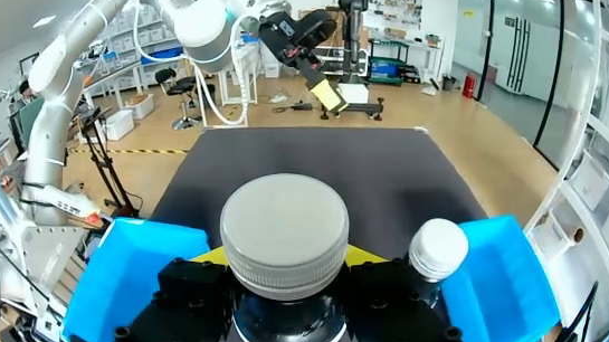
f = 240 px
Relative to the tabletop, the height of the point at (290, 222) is 250 mm.
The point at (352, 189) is 0 mm above the tabletop.
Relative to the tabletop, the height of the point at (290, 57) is 250 mm.
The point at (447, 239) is 197 mm above the tabletop.
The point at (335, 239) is 249 mm above the tabletop.
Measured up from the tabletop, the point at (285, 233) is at 250 mm.
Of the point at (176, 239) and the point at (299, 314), the point at (176, 239) is lower.
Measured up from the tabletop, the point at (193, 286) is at 235 mm.
